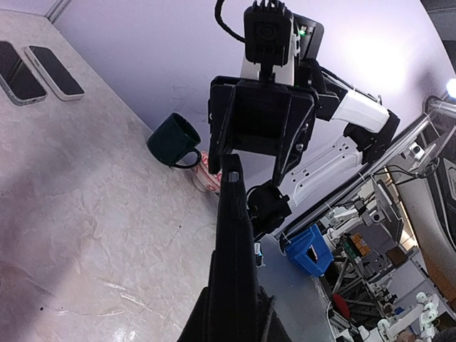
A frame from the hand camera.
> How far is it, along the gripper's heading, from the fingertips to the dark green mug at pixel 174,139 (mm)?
Approximately 421 millimeters.
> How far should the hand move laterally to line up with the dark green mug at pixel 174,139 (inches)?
4.3 inches to the left, approximately.
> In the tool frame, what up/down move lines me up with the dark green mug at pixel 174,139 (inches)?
The gripper should go 3.0 inches down.
